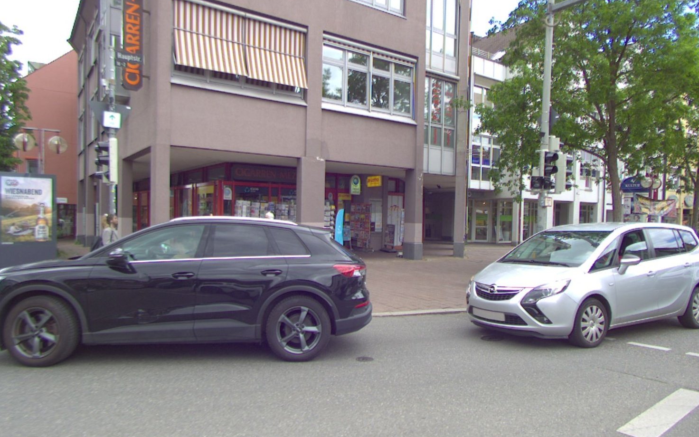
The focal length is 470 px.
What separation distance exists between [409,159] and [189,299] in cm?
1316

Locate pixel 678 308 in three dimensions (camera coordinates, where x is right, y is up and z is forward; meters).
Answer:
(4.97, -1.30, 7.17)

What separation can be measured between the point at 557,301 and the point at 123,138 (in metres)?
15.0

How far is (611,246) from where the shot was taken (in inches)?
287

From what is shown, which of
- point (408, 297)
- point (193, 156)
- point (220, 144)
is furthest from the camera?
point (193, 156)

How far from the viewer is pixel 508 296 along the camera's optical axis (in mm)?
6318

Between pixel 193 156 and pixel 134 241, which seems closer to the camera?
pixel 134 241

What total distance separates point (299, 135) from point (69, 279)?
406 inches

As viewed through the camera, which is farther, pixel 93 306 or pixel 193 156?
pixel 193 156

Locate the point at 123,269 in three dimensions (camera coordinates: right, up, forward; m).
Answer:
(-2.46, -0.53, 5.10)

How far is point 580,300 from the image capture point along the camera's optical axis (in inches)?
238

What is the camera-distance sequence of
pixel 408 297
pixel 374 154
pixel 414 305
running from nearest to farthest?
pixel 414 305, pixel 408 297, pixel 374 154

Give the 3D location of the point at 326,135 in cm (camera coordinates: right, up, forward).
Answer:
(-75, 258, 1529)

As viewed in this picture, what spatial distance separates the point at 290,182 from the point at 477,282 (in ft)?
38.9

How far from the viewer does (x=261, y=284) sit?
529cm

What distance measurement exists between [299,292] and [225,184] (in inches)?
504

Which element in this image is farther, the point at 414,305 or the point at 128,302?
the point at 414,305

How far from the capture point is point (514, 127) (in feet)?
44.9

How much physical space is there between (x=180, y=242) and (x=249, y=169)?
11.1 m

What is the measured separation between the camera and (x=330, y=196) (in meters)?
20.1

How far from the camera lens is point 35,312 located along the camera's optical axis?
5.22m

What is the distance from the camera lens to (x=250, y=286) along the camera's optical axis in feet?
17.3

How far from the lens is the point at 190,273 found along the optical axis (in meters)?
5.13
